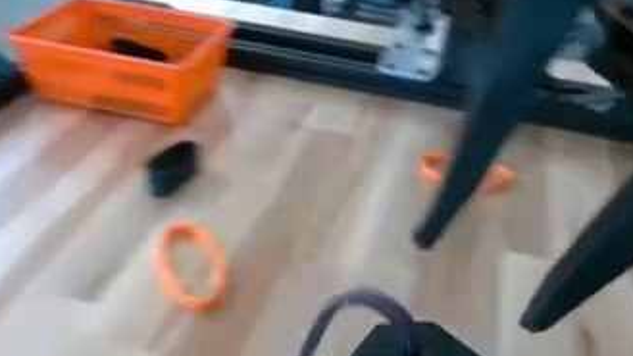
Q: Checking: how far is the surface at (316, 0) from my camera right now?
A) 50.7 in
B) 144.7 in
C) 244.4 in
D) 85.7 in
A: D
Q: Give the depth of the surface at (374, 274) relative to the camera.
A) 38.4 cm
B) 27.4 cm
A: A
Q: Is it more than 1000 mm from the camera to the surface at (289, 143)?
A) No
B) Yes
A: A
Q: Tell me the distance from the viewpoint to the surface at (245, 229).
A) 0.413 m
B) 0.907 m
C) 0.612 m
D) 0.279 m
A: A
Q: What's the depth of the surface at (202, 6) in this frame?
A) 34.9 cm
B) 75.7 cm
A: B
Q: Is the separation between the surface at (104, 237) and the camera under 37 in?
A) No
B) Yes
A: B
